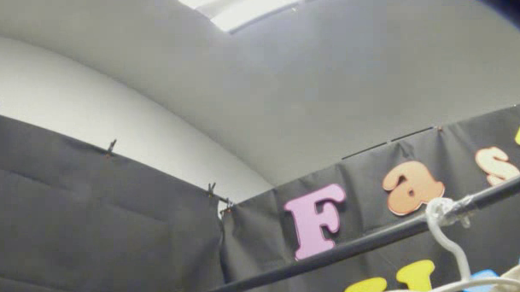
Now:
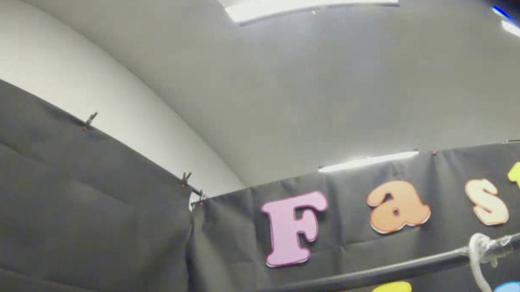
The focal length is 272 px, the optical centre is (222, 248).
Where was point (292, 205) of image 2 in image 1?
[312, 200]
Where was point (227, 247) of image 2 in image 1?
[258, 248]
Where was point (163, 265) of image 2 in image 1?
[200, 272]
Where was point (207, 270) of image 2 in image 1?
[241, 271]
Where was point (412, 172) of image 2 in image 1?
[422, 151]
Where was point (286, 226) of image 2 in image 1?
[309, 221]
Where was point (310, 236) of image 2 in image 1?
[333, 228]
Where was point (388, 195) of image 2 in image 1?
[402, 177]
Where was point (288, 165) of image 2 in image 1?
[310, 164]
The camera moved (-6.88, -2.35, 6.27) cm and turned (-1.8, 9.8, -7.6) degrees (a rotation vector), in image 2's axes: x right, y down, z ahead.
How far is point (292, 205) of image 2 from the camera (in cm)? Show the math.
Match in image 1: (312, 200)
Lens distortion: too large to triangulate
Depth by eye ≈ 112.3 cm
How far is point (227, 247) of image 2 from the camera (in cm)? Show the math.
Match in image 1: (258, 248)
Lens distortion: small
Corrected for the turn = (258, 248) rotated by (1.8, -9.8, 7.6) degrees = (212, 241)
Disparity in x = 212 − 227 = -15 px
Pixels from centre = 212 − 222 = -10 px
Depth = (focal length × move right − pixels from centre × move ahead) ÷ disparity = (272 × (-6.88) − (-10) × 6.27) ÷ (-15) = (-1871.36 − (-62.7)) ÷ (-15) = -1808.66 ÷ (-15) = 120.6 cm
